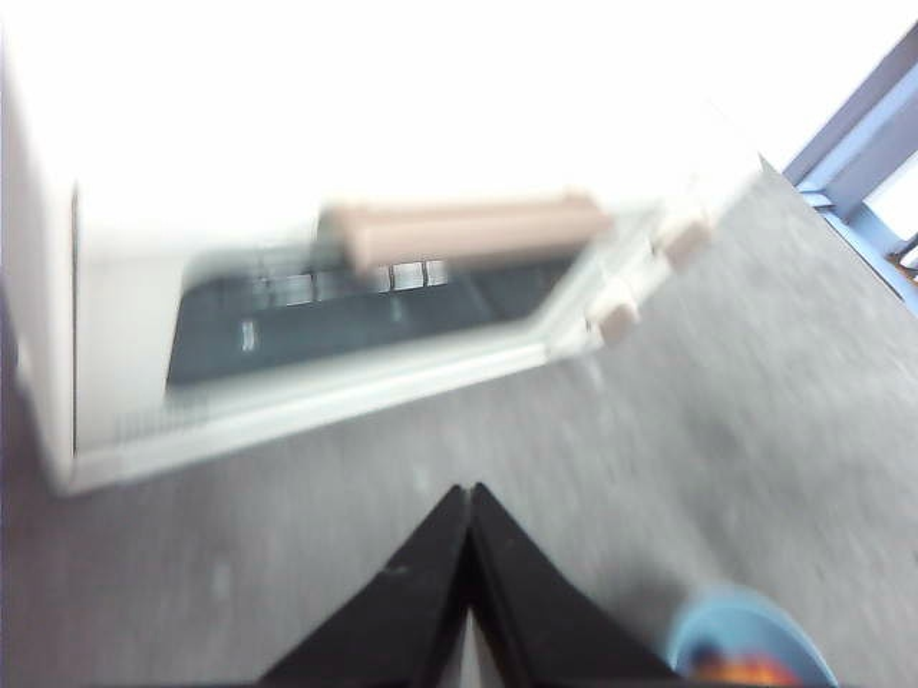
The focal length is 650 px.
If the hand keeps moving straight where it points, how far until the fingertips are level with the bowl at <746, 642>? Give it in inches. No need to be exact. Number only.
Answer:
8
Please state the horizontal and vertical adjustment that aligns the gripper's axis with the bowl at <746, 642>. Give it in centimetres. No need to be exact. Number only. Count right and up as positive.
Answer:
16, -23
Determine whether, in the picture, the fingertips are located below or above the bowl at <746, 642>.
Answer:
above
